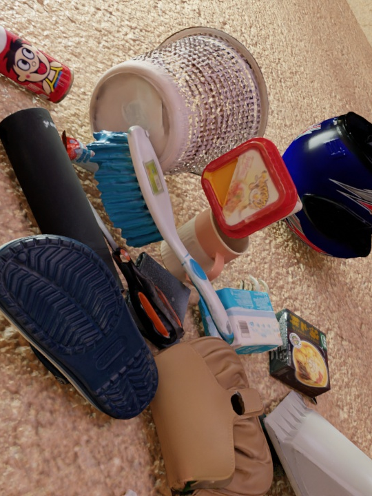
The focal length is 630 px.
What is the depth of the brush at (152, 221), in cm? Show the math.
Edge pixels: (133, 126), (229, 344)
True span parallel to the image plane ~ 31.1 cm
Span in pixels = sqrt((229 - 133)**2 + (344 - 126)**2) = 238 px
Distance = focal length * true span / span in pixels = 630 * 31.1 / 238 = 82.3 cm
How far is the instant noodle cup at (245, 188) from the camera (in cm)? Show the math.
Edge pixels: (210, 206), (287, 168)
True span parallel to the image plane ~ 12.0 cm
Span in pixels = sqrt((287 - 210)**2 + (206 - 168)**2) = 86 px
Distance = focal length * true span / span in pixels = 630 * 12.0 / 86 = 87.9 cm
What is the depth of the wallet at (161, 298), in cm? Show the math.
Edge pixels: (158, 263), (158, 348)
True span parallel to the image plane ~ 11.4 cm
Span in pixels = 348 - 263 = 85 px
Distance = focal length * true span / span in pixels = 630 * 11.4 / 85 = 84.5 cm
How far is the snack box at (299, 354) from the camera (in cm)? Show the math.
Edge pixels: (284, 309), (315, 399)
True span parallel to the image plane ~ 15.8 cm
Span in pixels = sqrt((315 - 284)**2 + (399 - 309)**2) = 95 px
Distance = focal length * true span / span in pixels = 630 * 15.8 / 95 = 104.8 cm
